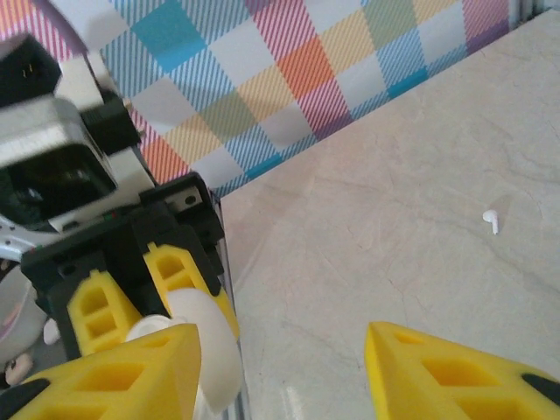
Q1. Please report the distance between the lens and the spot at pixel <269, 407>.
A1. About 0.419 m.

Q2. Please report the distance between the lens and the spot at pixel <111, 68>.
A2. About 0.572 m.

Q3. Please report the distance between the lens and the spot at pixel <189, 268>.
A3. About 0.150 m.

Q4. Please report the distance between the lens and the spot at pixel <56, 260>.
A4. About 0.155 m.

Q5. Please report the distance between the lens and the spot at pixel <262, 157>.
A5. About 0.757 m.

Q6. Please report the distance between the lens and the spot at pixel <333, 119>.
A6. About 0.732 m.

